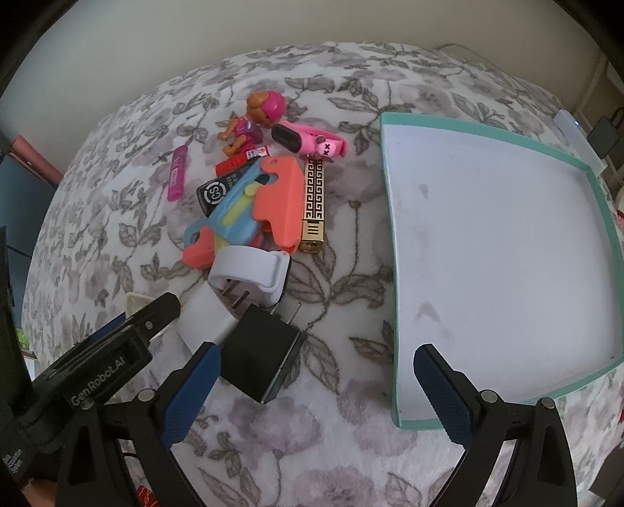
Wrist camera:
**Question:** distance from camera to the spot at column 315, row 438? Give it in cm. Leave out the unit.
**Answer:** 13.0

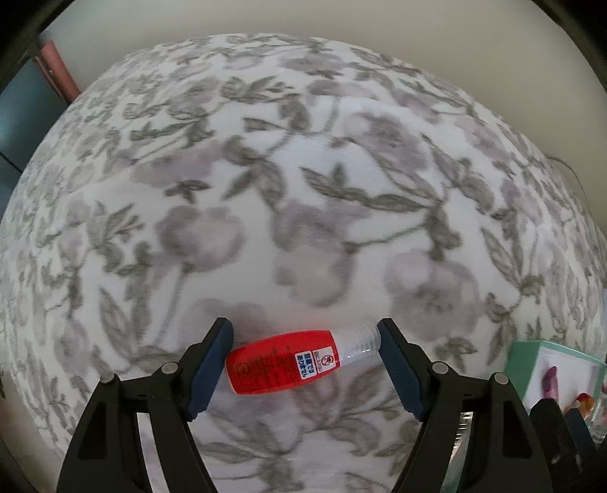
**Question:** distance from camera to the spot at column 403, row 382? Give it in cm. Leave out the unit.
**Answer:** 7.3

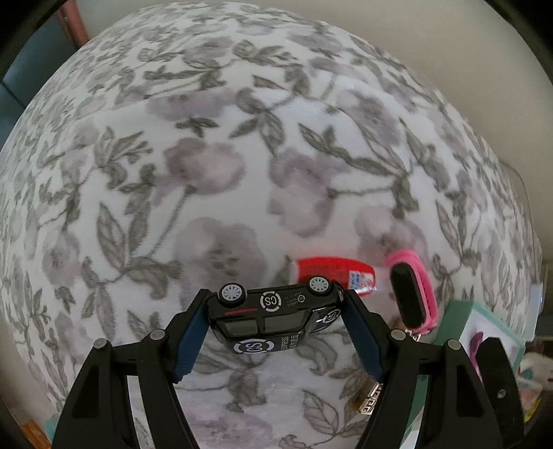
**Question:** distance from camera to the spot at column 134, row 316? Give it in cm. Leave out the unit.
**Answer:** 12.1

